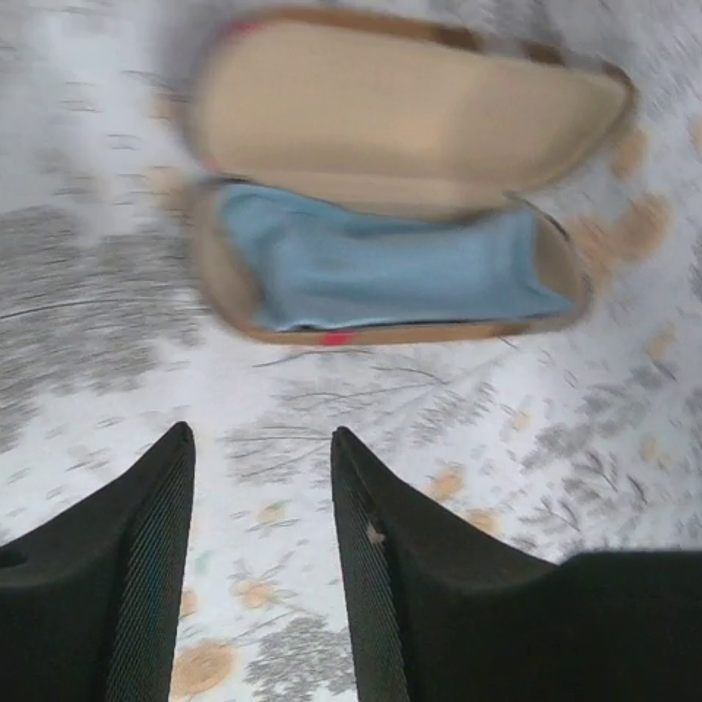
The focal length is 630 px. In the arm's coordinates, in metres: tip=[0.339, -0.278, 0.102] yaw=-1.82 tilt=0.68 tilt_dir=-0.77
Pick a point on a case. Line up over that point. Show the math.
Case: pixel (392, 116)
Where the gripper would land: (173, 339)
Offset right in the image: about 0.083 m
Offset up in the image: about 0.079 m
Image right, in the arm's axes = (cos(yaw), sin(yaw)) = (cos(-1.82), sin(-1.82)) = (-0.247, -0.969)
Image up, in the arm's axes = (-sin(yaw), cos(yaw)) = (0.969, -0.247)
Move = offset right * image right + offset up * image up = 0.083 * (-0.247, -0.969) + 0.079 * (0.969, -0.247) = (0.056, -0.100) m
Target = tip + move = (0.339, -0.278) + (0.056, -0.100) = (0.395, -0.378) m
Length of the move = sqrt(0.056^2 + (-0.100)^2) = 0.115 m
Lined up before the move (within 0.02 m)? 0.115 >= 0.02, so no
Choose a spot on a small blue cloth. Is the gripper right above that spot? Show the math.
Small blue cloth: pixel (354, 269)
Where the gripper would land: (173, 339)
Offset right in the image: about 0.058 m
Offset up in the image: about 0.026 m
Image right, in the arm's axes = (cos(yaw), sin(yaw)) = (cos(-1.82), sin(-1.82)) = (-0.247, -0.969)
Image up, in the arm's axes = (-sin(yaw), cos(yaw)) = (0.969, -0.247)
Move = offset right * image right + offset up * image up = 0.058 * (-0.247, -0.969) + 0.026 * (0.969, -0.247) = (0.011, -0.063) m
Target = tip + move = (0.339, -0.278) + (0.011, -0.063) = (0.350, -0.341) m
Length of the move = sqrt(0.011^2 + (-0.063)^2) = 0.064 m
Lined up (within 0.02 m)? 0.064 >= 0.02, so no
